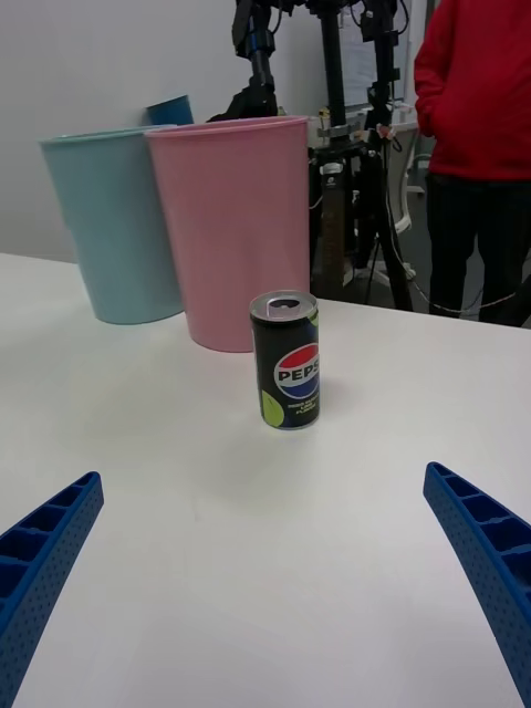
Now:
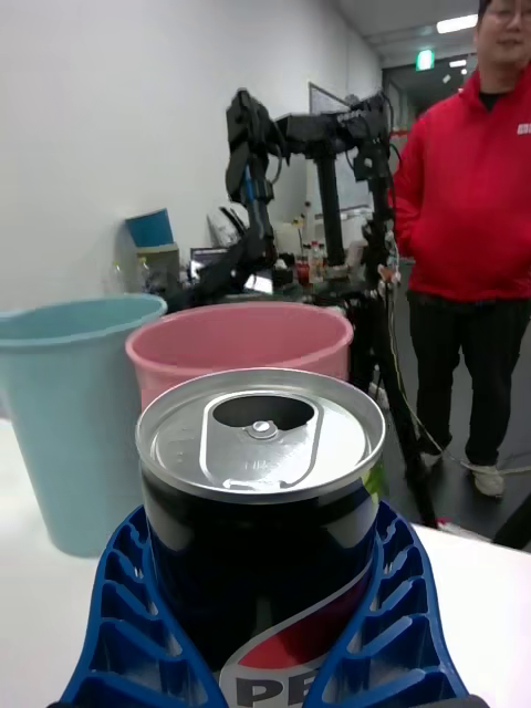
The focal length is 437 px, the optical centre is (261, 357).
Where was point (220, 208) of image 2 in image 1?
hidden
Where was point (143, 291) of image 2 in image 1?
hidden
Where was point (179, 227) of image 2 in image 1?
[202, 117]
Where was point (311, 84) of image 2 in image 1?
out of view
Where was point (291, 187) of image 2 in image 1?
[320, 76]
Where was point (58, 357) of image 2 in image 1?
[96, 152]
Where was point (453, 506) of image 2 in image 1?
hidden
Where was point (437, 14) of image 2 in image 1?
out of view
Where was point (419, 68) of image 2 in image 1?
out of view
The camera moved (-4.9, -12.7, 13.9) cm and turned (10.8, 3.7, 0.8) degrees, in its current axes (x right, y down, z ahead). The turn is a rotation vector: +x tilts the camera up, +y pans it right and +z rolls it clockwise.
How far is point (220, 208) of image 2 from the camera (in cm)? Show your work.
In image 1: hidden, so can't triangulate
Depth by eye ≈ 262.5 cm
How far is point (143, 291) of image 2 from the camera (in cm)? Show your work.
In image 1: hidden, so can't triangulate
Depth by eye ≈ 199.8 cm
